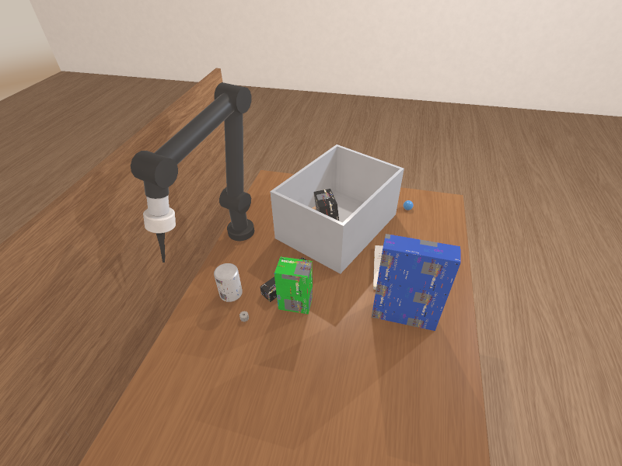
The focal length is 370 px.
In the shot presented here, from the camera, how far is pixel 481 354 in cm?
198.8

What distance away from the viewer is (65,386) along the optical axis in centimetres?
95.7

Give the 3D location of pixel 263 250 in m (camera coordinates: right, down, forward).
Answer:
(-0.176, 0.064, 1.379)

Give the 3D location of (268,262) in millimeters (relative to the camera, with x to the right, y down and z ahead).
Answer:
(-151, 106, 1332)

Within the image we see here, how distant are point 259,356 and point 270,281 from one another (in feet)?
0.81

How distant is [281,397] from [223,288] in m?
0.37

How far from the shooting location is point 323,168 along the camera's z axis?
1480 millimetres

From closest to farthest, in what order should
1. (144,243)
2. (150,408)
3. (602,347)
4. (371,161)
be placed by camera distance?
(150,408) → (144,243) → (371,161) → (602,347)

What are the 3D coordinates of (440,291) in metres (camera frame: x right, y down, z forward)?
(0.346, 0.157, 1.002)

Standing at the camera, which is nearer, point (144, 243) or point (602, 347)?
point (144, 243)

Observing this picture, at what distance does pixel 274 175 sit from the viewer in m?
1.74

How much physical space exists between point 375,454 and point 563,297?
1.96 m

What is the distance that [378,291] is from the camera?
3.509 ft

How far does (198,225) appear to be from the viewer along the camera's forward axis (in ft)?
5.00

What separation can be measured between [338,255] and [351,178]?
439mm

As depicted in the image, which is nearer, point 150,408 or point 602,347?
point 150,408

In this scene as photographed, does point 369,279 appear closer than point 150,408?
No

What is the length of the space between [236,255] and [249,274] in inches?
4.39

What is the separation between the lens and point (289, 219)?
129.8cm

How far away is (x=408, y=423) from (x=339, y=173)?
38.55 inches

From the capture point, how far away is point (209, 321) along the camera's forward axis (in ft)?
3.78

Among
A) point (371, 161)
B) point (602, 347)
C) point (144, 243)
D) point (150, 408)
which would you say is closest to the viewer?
point (150, 408)

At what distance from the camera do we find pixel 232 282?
1150 mm
